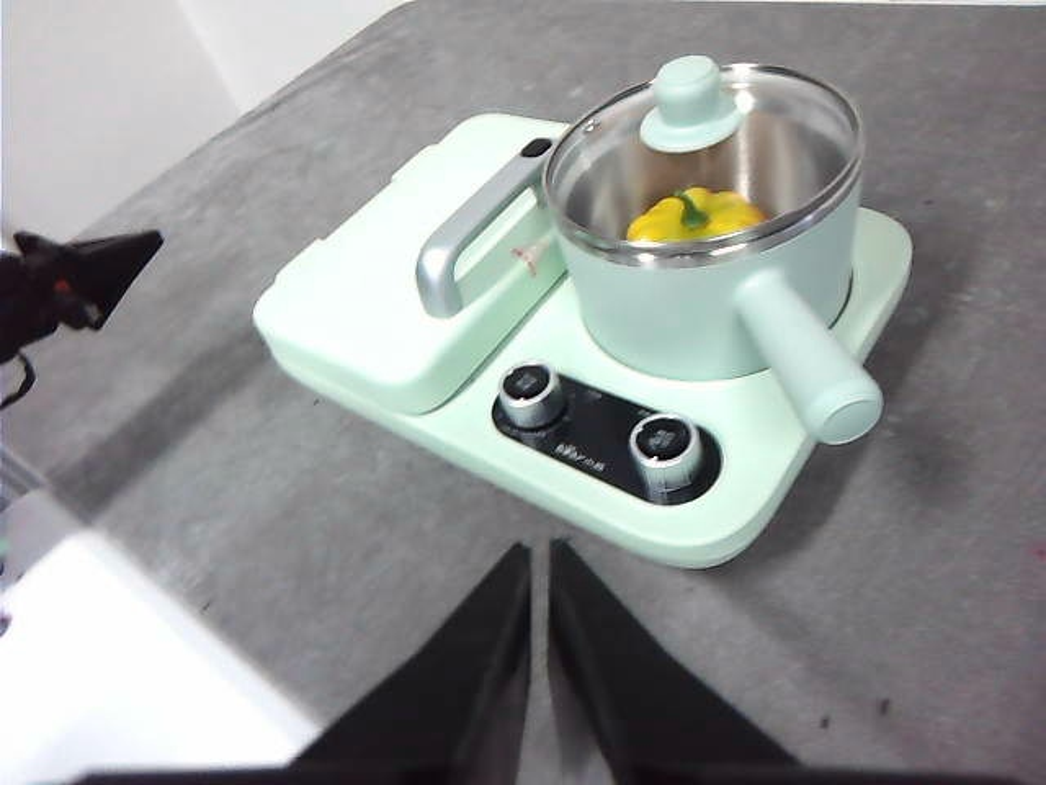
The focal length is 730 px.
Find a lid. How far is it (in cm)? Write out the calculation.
Location: (706, 138)
Edges: (553, 208), (855, 111)
Apparent size = sqrt((855 - 553)^2 + (208 - 111)^2) = 317 px
Actual size: about 15.5 cm
Depth = focal length * actual size / apparent size = 730 * 15.5 / 317 = 35.7 cm
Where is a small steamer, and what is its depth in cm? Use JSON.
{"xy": [695, 313], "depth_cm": 35.5}
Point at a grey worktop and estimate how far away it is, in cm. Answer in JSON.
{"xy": [916, 558], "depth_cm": 35.7}
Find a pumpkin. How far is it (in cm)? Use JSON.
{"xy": [695, 215], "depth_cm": 39.5}
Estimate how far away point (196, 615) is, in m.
0.442
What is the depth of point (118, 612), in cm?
45.9
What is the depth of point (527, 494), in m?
0.390
